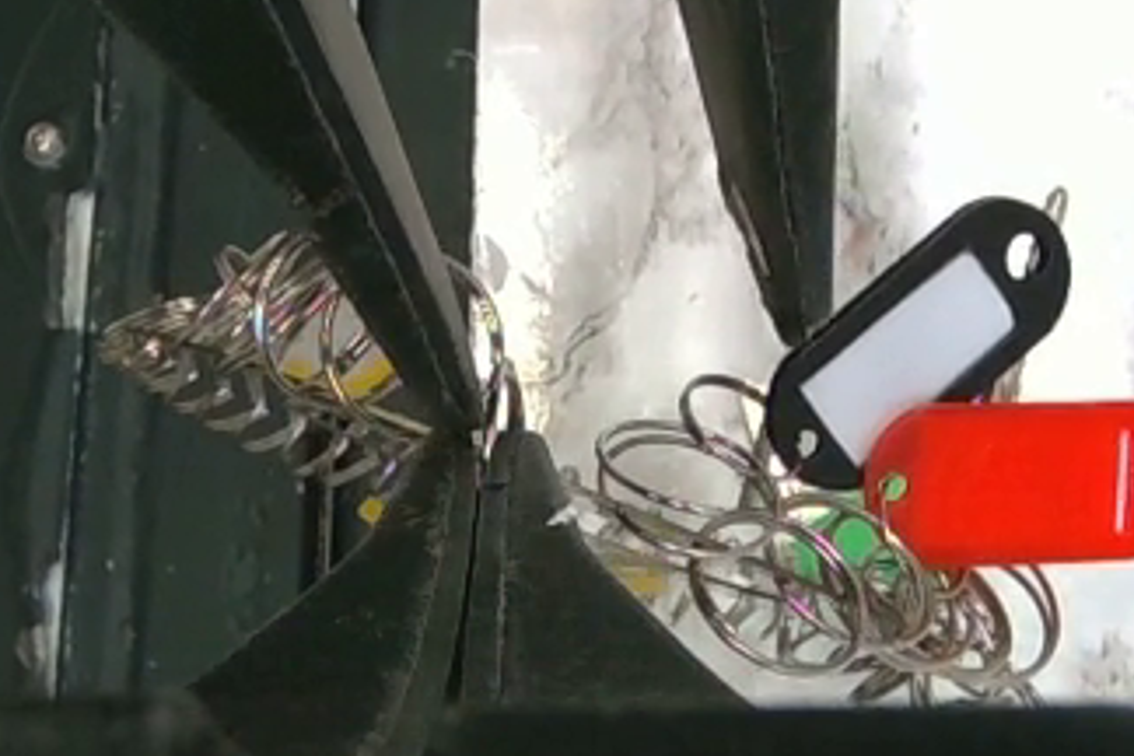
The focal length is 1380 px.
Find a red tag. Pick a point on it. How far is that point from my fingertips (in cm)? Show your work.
Where the fingertips would meet: at (488, 466), depth ≈ 14.9 cm
Red tag: at (974, 484), depth ≈ 18.0 cm
Forward = object depth - fingertip depth = 18.0 - 14.9 = 3.1 cm
Right of the fingertips ≈ 6.3 cm
Down from the fingertips ≈ 0.7 cm
Total distance = sqrt(forward^2 + right^2 + down^2) = sqrt(3.1^2 + 6.3^2 + 0.7^2) = 7.1 cm
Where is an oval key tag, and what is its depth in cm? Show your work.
Pixel: (967, 302)
Edges: (784, 458), (1057, 227)
Span in pixels = sqrt((1057 - 784)^2 + (458 - 227)^2) = 358 px
Physical span ≈ 4.7 cm
Depth = focal length * physical span / span in pixels = 1380 * 4.7 / 358 = 18.1 cm
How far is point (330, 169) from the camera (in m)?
0.113
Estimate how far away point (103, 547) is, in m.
0.334
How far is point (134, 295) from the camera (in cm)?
34.6
